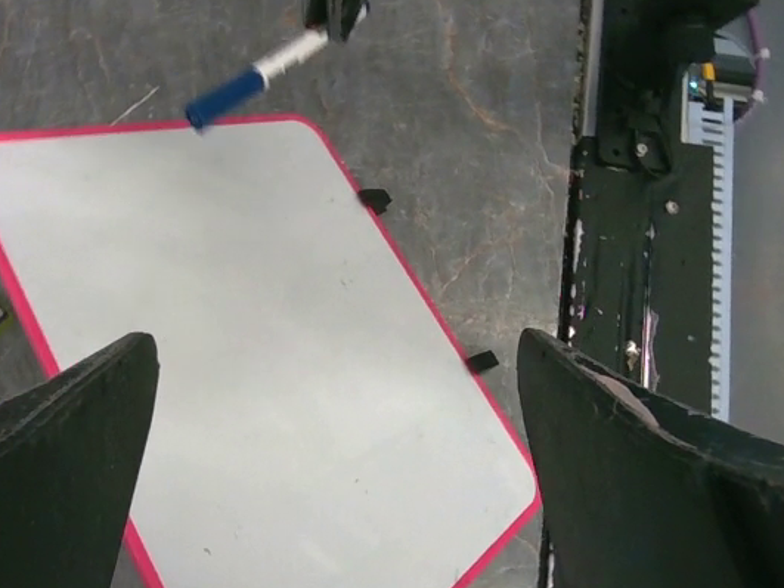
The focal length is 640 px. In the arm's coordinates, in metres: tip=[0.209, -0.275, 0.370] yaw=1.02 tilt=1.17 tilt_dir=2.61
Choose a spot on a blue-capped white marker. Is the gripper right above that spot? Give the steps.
Blue-capped white marker: at (247, 86)
Where the gripper would land: (361, 410)
Gap right in the picture ~ -0.040 m
Gap up in the picture ~ 0.121 m
Picture right, in the arm's axes = (cos(yaw), sin(yaw)) = (cos(1.02), sin(1.02)) = (0.523, 0.852)
Picture up, in the arm's axes = (-sin(yaw), cos(yaw)) = (-0.852, 0.523)
Move = gap right * picture right + gap up * picture up = -0.040 * (0.523, 0.852) + 0.121 * (-0.852, 0.523) = (-0.124, 0.029) m
New position = tip + move = (0.209, -0.275) + (-0.124, 0.029) = (0.085, -0.246) m
Distance to move = sqrt((-0.124)**2 + 0.029**2) = 0.127 m
Lined up (within 0.02 m)? 0.127 >= 0.02, so no
